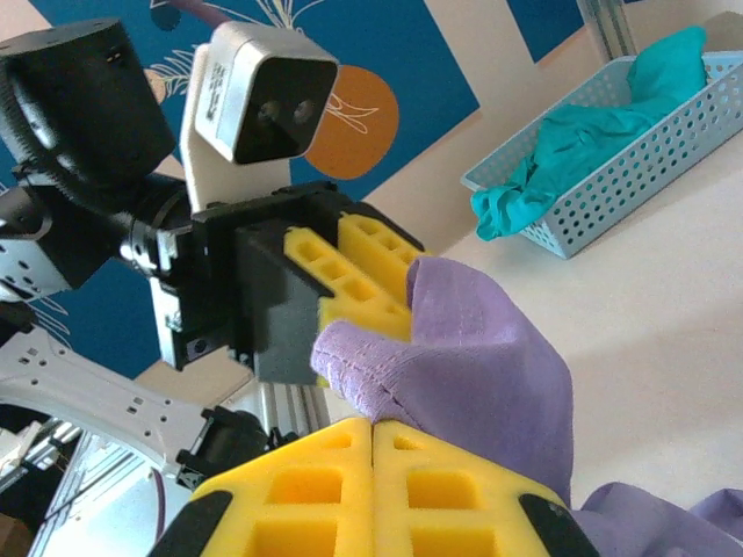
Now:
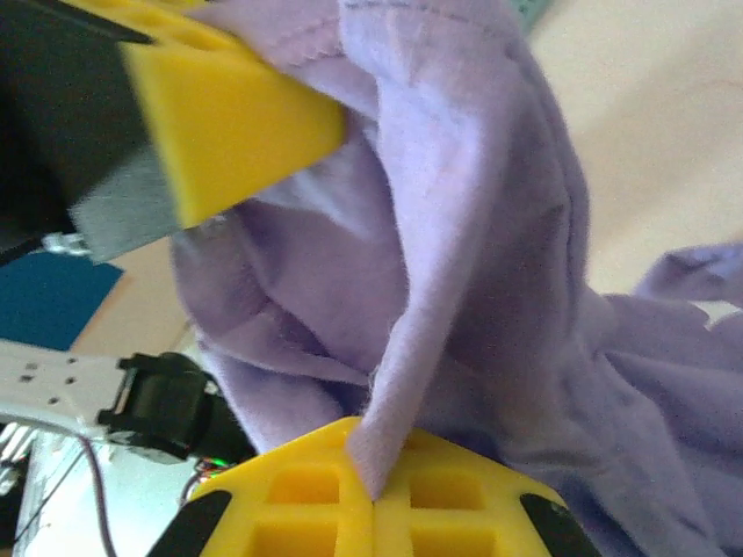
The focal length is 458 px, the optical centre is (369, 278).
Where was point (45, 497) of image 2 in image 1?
[82, 488]
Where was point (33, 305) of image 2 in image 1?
[136, 323]
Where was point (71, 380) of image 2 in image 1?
[164, 418]
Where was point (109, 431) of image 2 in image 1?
[183, 470]
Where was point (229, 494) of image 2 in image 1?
on the gripper
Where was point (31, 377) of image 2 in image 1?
[136, 410]
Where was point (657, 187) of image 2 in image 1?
[727, 413]
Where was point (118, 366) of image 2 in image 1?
[201, 414]
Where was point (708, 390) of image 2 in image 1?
out of view
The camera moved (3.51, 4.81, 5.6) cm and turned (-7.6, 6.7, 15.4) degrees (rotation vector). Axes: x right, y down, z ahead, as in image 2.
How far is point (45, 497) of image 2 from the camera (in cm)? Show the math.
In image 1: (82, 488)
Lens distortion: small
Corrected for the turn = (82, 488) rotated by (7.6, -6.7, -15.4) degrees = (85, 506)
Shift in x = 85 - 45 = 40 px
Pixels from centre = 85 - 369 = -284 px
Depth = (focal length × move right - pixels from centre × move ahead) / shift = (458 × 3.51 - (-284) × 5.6) / 40 = (1607.58 - (-1590.4)) / 40 = 3197.98 / 40 = 79.9 cm
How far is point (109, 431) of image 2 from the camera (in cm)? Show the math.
In image 1: (183, 470)
Lens distortion: small
Corrected for the turn = (183, 470) rotated by (7.6, -6.7, -15.4) degrees = (181, 458)
Shift in x = 181 - 109 = 72 px
Pixels from centre = 181 - 369 = -188 px
Depth = (focal length × move right - pixels from centre × move ahead) / shift = (458 × 3.51 - (-188) × 5.6) / 72 = (1607.58 - (-1052.8)) / 72 = 2660.38 / 72 = 36.9 cm
